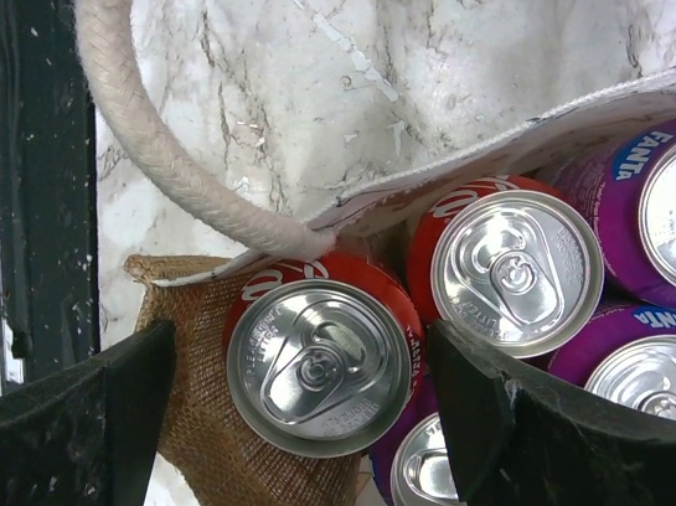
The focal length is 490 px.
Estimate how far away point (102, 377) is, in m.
0.099
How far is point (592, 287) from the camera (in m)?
0.152
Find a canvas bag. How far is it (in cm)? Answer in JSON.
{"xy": [278, 505], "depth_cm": 15.3}
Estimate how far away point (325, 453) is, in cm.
14.6
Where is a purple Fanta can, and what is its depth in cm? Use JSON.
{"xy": [645, 192], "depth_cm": 15.0}
